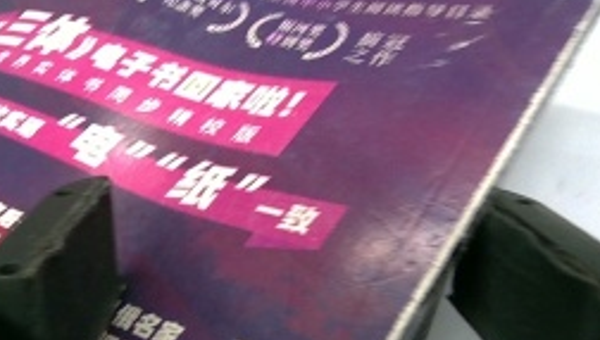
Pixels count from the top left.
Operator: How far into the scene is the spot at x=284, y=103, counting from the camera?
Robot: 12.0 cm
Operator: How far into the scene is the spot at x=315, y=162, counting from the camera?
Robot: 10.2 cm
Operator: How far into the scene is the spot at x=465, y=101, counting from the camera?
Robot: 10.3 cm
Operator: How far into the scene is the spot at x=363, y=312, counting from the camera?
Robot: 8.1 cm
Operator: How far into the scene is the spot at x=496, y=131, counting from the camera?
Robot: 9.7 cm
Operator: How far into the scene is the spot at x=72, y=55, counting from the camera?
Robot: 14.8 cm
